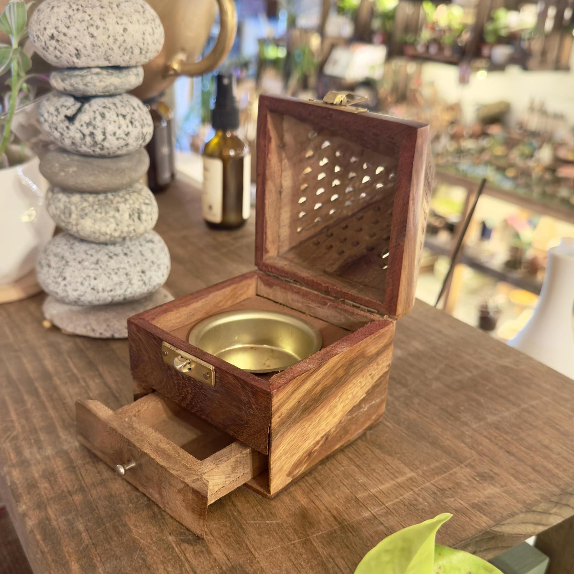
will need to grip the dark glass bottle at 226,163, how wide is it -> approximately 30 mm
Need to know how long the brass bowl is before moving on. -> approximately 62 mm
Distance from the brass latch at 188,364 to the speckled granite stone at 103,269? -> approximately 106 mm
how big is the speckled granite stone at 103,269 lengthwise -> approximately 67 mm
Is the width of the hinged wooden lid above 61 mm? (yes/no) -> yes
